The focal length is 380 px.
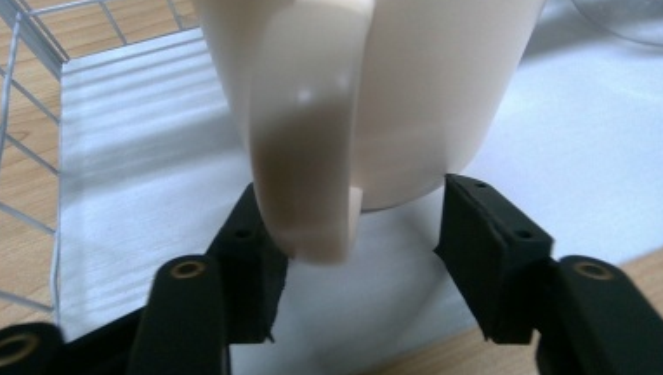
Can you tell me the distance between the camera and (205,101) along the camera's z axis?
14.4 cm

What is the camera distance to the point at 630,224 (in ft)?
0.380

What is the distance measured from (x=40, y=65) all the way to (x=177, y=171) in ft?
0.374

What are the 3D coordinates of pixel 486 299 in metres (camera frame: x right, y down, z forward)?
(0.030, 0.022, 0.074)

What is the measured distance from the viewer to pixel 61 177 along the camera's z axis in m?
0.130

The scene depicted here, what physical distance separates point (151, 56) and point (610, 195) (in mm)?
179

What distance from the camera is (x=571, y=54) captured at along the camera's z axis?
0.492 ft

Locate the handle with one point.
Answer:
(308, 131)

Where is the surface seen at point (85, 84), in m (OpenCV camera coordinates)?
(-0.100, -0.042, 0.151)

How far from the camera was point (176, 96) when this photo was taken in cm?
14.6

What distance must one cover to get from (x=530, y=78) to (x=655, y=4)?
0.231 ft

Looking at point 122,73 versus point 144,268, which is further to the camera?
point 122,73

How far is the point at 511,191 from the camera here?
0.122 m

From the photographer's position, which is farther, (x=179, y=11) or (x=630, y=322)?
(x=179, y=11)

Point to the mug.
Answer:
[410, 70]

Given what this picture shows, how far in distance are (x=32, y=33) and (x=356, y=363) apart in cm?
17.5

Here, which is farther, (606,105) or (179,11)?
(179,11)

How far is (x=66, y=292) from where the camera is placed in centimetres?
11.1

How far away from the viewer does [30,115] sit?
16.5 centimetres
